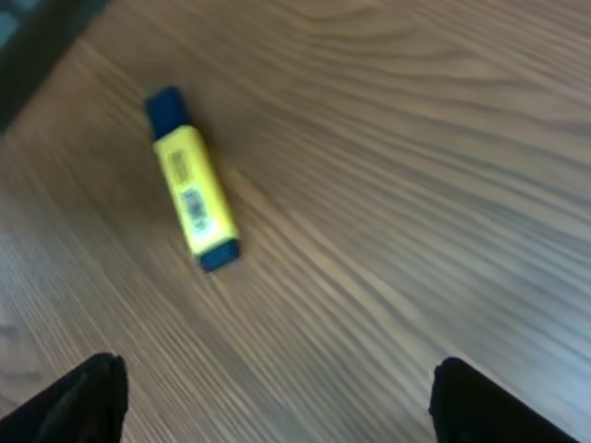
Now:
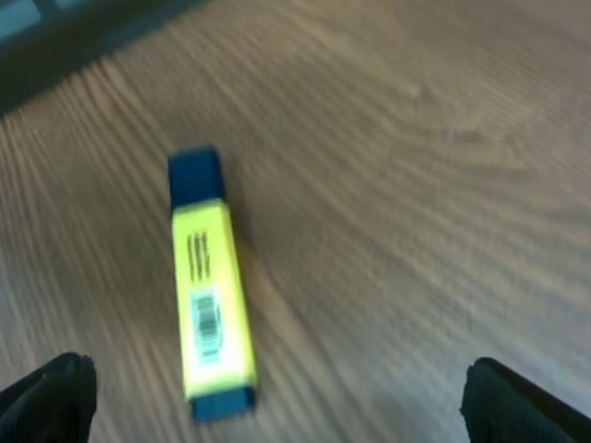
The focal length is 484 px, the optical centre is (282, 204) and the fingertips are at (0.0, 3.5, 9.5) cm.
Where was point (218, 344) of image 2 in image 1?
[204, 217]
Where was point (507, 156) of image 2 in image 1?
[394, 20]
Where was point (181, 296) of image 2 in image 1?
[175, 195]
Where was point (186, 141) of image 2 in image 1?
[154, 85]
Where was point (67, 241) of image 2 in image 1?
[94, 185]
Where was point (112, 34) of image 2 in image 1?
[76, 17]
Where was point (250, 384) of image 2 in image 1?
[233, 238]
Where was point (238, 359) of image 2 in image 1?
[221, 223]
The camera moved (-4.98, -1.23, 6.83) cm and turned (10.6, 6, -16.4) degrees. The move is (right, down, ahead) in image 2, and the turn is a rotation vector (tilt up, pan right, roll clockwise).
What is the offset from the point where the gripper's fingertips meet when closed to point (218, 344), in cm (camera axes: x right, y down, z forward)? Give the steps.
Same point in image 1: (204, 217)
Lens distortion: small
Corrected for the turn = (204, 217) rotated by (-10.6, -6, 16.4) degrees = (136, 277)
Shift in x = 136 − 218 = -82 px
Pixels from centre = 136 − 282 = -146 px
Depth = (focal length × move right − pixels from centre × move ahead) / shift = (484 × (-4.98) − (-146) × 6.83) / (-82) = (-2410.32 − (-997.18)) / (-82) = -1413.14 / (-82) = 17.2 cm
Right of the camera = (x − centre x) × depth / focal length = (218 − 282) × 17.2 / 484 = -2.3 cm
Down from the camera = (y − centre y) × depth / focal length = (344 − 204) × 17.2 / 484 = 5.0 cm
From the fingertips = (right, down, depth) − fingertips = (-2.3, 5.0, 17.2) − (0.0, 3.5, 9.5) = (-2.3, 1.5, 7.7) cm
Would closing now pinch that exact spot? no
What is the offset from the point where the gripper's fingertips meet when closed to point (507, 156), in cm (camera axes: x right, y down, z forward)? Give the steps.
Same point in image 1: (394, 20)
Lens distortion: small
Corrected for the turn = (394, 20) rotated by (-10.6, -6, 16.4) degrees = (370, 147)
Shift in x = 370 − 507 = -137 px
Pixels from centre = 370 − 282 = 88 px
Depth = (focal length × move right − pixels from centre × move ahead) / shift = (484 × (-4.98) − 88 × 6.83) / (-137) = (-2410.32 − 601.04) / (-137) = -3011.36 / (-137) = 22.0 cm
Right of the camera = (x − centre x) × depth / focal length = (507 − 282) × 22.0 / 484 = 10.2 cm
Down from the camera = (y − centre y) × depth / focal length = (156 − 204) × 22.0 / 484 = -2.2 cm
From the fingertips = (right, down, depth) − fingertips = (10.2, -2.2, 22.0) − (0.0, 3.5, 9.5) = (10.2, -5.7, 12.5) cm
Would closing now pinch that exact spot? no
